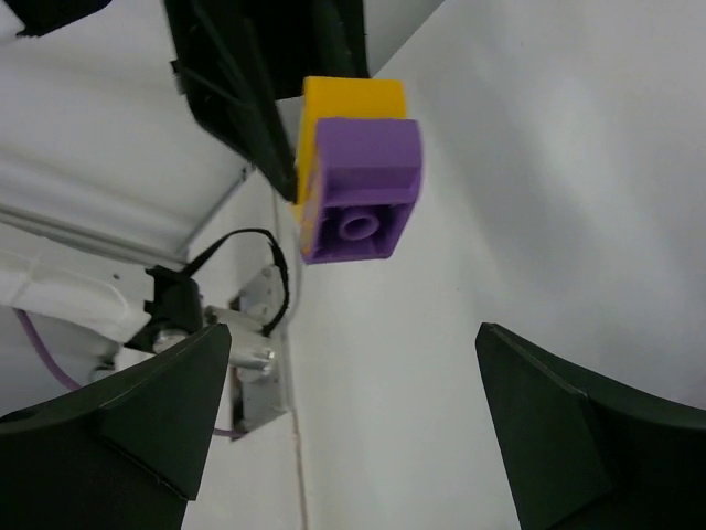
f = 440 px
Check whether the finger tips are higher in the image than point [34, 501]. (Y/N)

Y

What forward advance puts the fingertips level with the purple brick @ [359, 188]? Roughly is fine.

22 mm

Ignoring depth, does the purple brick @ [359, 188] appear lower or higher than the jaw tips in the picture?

higher

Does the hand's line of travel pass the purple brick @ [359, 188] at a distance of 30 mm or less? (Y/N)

N

